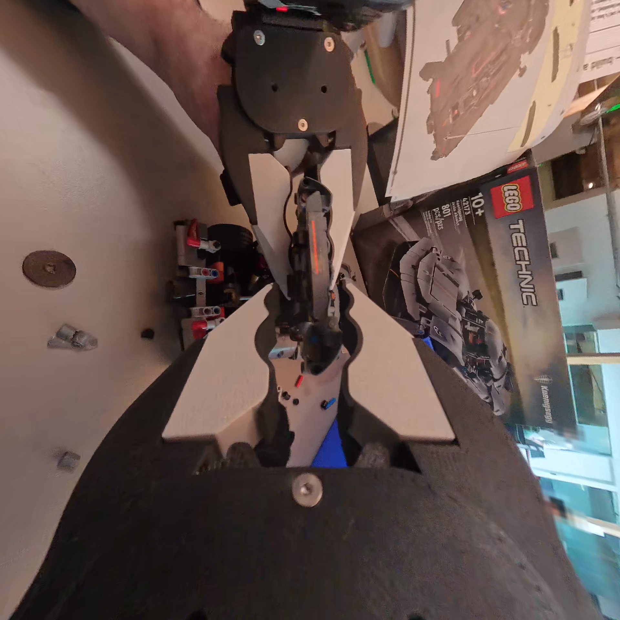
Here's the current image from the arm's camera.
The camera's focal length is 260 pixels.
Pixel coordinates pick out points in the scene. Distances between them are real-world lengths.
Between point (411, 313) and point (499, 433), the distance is 42.6 centimetres.
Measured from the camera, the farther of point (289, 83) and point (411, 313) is point (411, 313).
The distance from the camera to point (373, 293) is 49.5 centimetres.
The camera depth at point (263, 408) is 6.9 centimetres.
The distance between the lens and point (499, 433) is 6.4 centimetres.
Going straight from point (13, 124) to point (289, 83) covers 17.6 centimetres.
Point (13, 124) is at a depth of 16.4 centimetres.
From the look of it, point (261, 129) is 15.3 centimetres from the camera.
